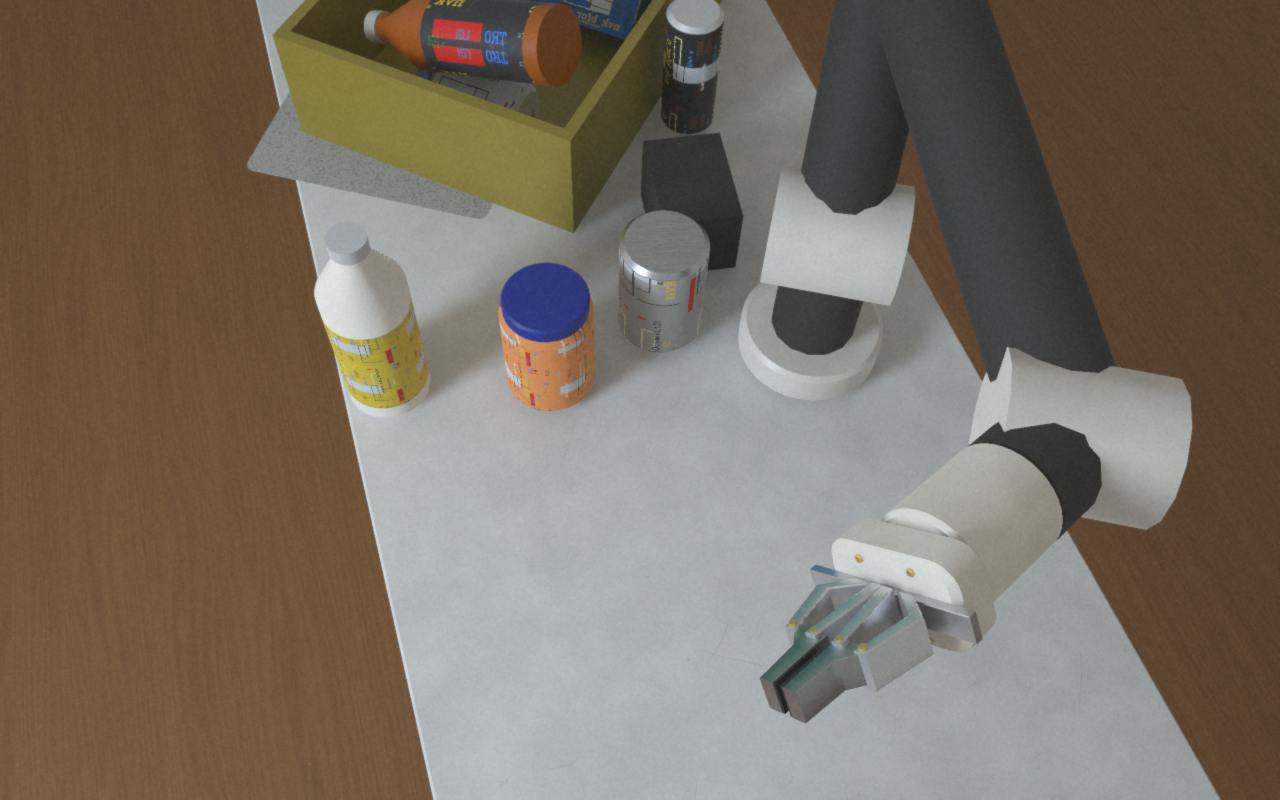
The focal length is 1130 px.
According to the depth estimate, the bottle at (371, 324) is 84.3 centimetres from the camera.
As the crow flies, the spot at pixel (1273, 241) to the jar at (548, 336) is 175.7 centimetres.
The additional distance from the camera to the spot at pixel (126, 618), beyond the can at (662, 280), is 74.8 centimetres.
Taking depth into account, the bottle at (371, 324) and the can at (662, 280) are 23.0 centimetres apart.
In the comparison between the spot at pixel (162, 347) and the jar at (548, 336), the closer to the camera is the jar at (548, 336).
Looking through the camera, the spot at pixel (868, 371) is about 97.4 centimetres away.
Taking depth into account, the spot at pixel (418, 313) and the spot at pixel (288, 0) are 45.4 centimetres apart.
